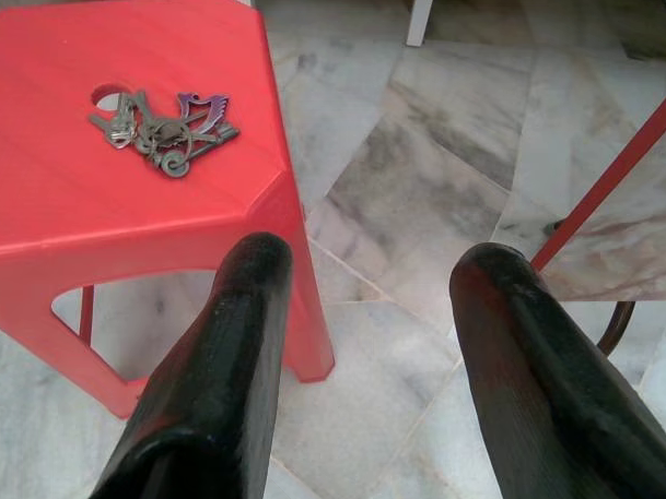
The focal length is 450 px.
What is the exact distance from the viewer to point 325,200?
2.865 ft

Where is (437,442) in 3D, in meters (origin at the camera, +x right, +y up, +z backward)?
(0.158, -0.293, -0.674)

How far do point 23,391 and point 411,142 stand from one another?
81.6 centimetres

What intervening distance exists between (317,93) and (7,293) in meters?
0.809

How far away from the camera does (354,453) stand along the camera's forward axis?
2.176ft

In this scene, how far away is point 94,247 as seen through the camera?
297 millimetres

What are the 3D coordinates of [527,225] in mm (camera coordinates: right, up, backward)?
(374, 46, -858)

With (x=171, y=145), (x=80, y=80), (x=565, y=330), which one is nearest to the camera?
(x=565, y=330)

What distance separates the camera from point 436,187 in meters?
0.895

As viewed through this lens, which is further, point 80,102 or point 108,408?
point 108,408

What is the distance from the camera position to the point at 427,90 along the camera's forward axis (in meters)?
1.020

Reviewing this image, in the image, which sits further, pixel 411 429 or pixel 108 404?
pixel 411 429

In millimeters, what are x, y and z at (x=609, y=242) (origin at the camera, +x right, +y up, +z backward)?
(246, 6, -394)

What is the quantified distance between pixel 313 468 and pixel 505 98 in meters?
0.865

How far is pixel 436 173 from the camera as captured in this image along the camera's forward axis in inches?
35.89

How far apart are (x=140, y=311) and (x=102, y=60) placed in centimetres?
47.2

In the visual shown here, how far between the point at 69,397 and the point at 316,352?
39.8 centimetres

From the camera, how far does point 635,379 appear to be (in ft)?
2.394

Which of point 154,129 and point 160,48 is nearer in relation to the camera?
point 154,129

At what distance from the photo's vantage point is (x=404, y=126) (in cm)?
96.9

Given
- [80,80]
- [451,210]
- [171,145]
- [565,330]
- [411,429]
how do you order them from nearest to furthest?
[565,330] < [171,145] < [80,80] < [411,429] < [451,210]

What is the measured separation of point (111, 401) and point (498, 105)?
94.0 centimetres

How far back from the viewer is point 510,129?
97.1 cm
